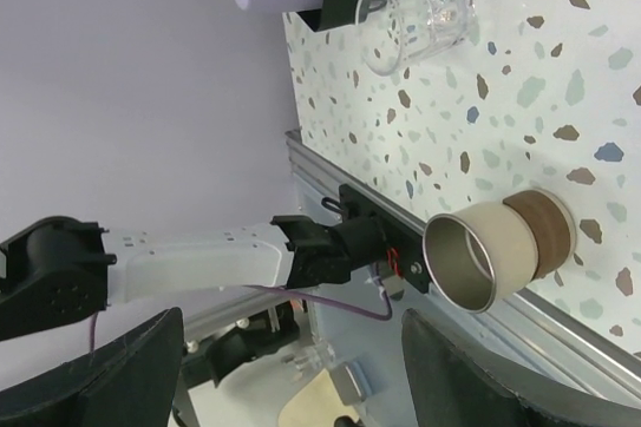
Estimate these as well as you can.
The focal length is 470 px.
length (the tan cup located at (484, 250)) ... 10.6 cm
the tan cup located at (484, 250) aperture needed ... 6.6 cm
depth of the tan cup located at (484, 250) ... 30.6 cm
